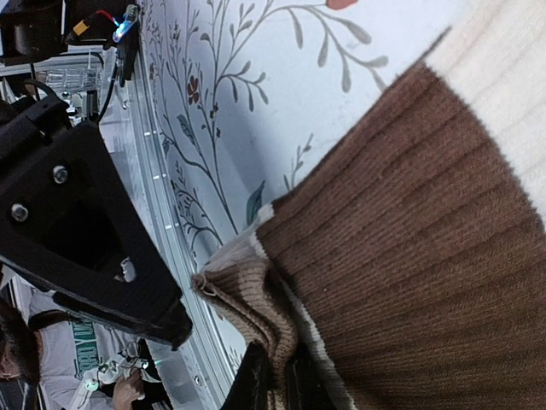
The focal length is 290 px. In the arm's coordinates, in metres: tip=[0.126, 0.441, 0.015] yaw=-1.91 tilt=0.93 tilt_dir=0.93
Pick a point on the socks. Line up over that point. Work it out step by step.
Socks: pixel (409, 239)
Where the gripper would land: (290, 345)
Offset right in the image ≈ 0.040 m
Offset up in the image ≈ 0.051 m
Image right, in the arm's axes = (cos(yaw), sin(yaw)) = (cos(-1.91), sin(-1.91)) = (-0.333, -0.943)
Image up, in the arm's axes = (-sin(yaw), cos(yaw)) = (0.943, -0.333)
Move = offset right * image right + offset up * image up = 0.040 * (-0.333, -0.943) + 0.051 * (0.943, -0.333) = (0.035, -0.055) m
New position = tip + move = (0.126, 0.441) + (0.035, -0.055) = (0.161, 0.386) m
Distance to move = sqrt(0.035^2 + (-0.055)^2) = 0.065 m
Lined up before the move (within 0.02 m)? 0.065 >= 0.02, so no
